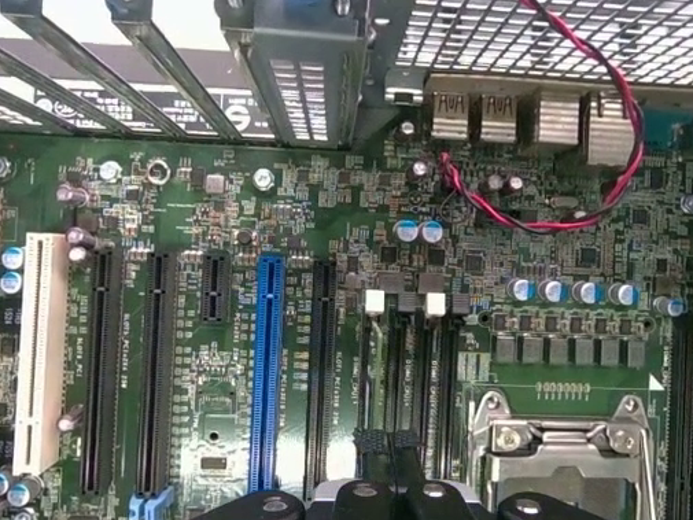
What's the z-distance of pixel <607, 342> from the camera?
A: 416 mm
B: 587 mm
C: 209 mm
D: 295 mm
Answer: C
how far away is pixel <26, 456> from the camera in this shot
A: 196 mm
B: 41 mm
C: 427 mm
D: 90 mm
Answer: A
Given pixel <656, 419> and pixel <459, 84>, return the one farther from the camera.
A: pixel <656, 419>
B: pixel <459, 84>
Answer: A
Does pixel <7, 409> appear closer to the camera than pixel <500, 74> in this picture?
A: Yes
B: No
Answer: B
